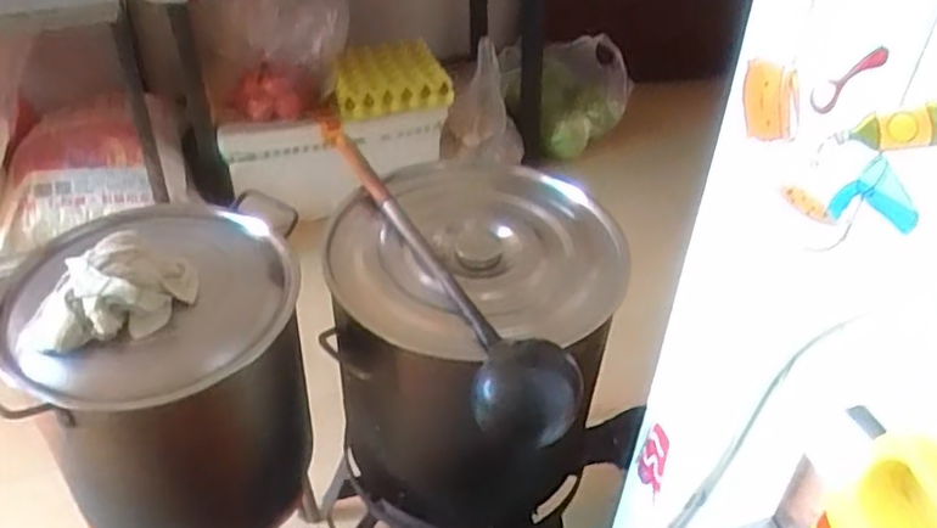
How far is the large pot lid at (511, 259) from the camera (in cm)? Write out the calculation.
Edge pixels: (321, 261), (630, 261)
Physical size ≈ 40.6 cm
Size in the image = 630 − 321 = 309 px
Focal length ≈ 810 px
Depth = focal length × physical size ÷ size in the image = 810 × 40.6 ÷ 309 = 106.4 cm
